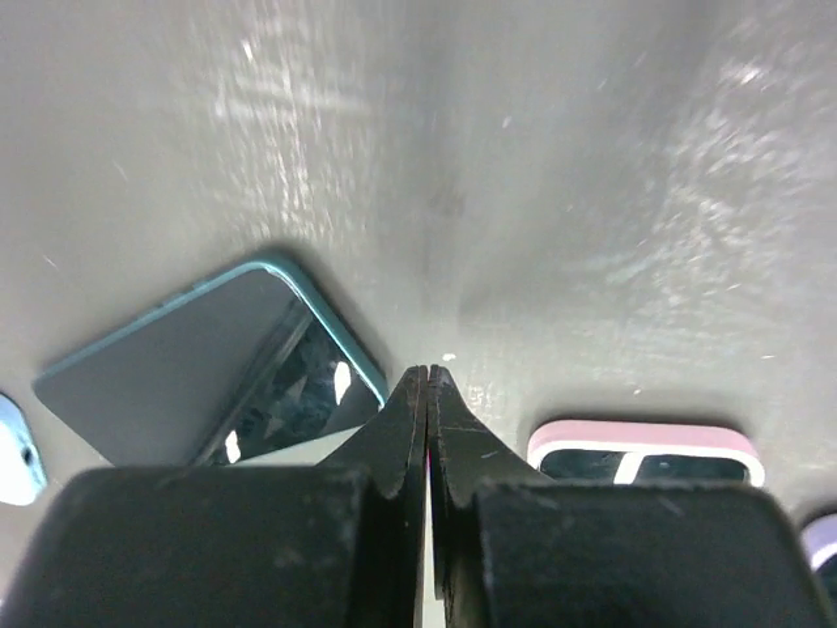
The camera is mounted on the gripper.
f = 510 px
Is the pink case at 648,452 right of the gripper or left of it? right
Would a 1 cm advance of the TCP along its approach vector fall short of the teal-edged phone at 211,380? yes
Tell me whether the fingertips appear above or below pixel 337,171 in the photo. below
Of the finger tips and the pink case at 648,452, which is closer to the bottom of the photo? the pink case at 648,452
